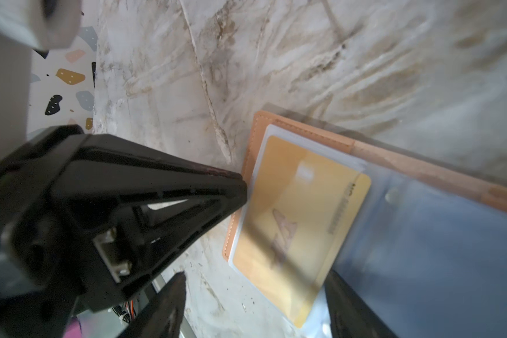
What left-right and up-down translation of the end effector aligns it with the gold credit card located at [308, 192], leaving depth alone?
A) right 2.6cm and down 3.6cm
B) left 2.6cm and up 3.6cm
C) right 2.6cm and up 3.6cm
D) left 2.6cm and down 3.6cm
C
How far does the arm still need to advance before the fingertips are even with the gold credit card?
2.0cm
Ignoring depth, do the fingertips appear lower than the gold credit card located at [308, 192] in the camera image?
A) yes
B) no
A
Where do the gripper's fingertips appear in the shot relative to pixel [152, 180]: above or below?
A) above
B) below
B
